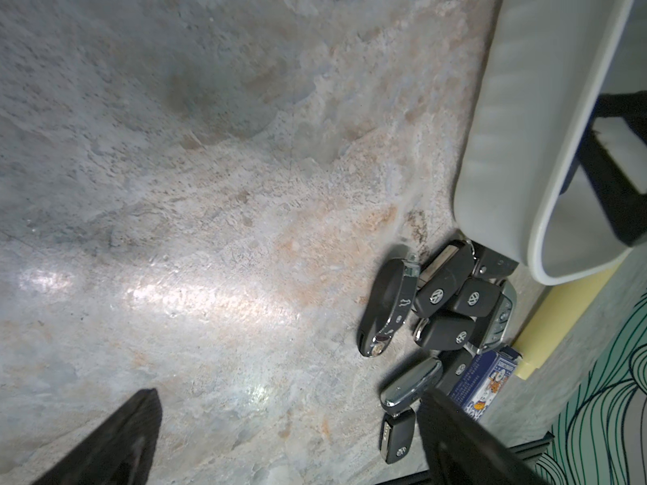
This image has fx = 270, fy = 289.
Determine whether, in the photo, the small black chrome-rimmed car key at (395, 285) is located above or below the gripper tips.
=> In the photo, the small black chrome-rimmed car key at (395, 285) is above the gripper tips.
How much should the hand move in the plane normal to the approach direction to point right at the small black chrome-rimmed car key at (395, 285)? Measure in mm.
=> Move the gripper 76 millimetres to the right and 22 millimetres down.
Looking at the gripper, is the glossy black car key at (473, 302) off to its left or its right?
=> Pretty sure it's right.
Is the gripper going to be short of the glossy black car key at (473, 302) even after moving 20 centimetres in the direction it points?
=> No
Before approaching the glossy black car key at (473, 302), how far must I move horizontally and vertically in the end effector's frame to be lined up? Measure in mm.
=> In the end effector's frame, pointing the fingers straight at the glossy black car key at (473, 302) calls for a shift of 164 millimetres to the right and 61 millimetres down.
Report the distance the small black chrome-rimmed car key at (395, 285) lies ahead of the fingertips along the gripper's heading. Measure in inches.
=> Around 3.8 inches to go.
